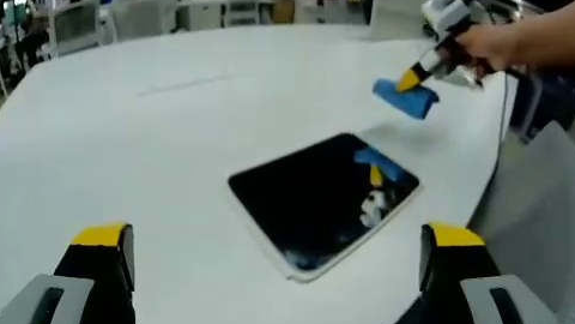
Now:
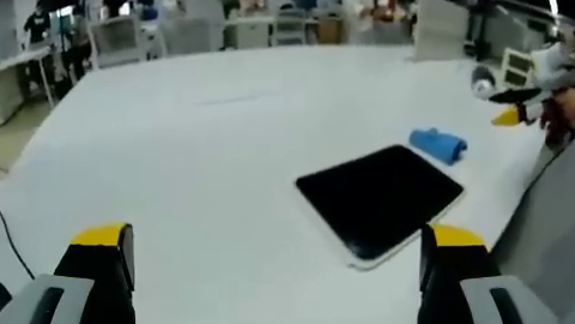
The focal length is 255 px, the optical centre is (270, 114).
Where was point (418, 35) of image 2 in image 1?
[374, 15]
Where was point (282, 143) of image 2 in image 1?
[218, 134]
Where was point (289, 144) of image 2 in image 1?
[226, 136]
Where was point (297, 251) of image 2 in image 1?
[230, 260]
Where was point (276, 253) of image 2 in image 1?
[207, 263]
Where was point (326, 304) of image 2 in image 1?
[262, 319]
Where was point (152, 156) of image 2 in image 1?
[87, 156]
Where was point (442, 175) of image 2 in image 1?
[395, 166]
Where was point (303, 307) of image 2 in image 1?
[238, 323]
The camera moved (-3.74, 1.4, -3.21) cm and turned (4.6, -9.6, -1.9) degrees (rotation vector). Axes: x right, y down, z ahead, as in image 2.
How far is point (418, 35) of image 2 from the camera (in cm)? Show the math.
Match in image 1: (374, 15)
Lens distortion: too large to triangulate
Depth ≈ 107.4 cm
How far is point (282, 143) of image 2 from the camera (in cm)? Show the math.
Match in image 1: (218, 134)
Lens distortion: small
Without the rotation = (218, 134) rotated by (-4.6, 9.6, 1.9) degrees = (260, 153)
Disparity in x = 260 - 282 = -22 px
Pixels from centre = 260 - 270 = -10 px
Depth = (focal length * move right - pixels from centre * move ahead) / disparity = (255 * (-3.74) - (-10) * (-3.21)) / (-22) = (-953.7 - 32.1) / (-22) = -985.8 / (-22) = 44.8 cm
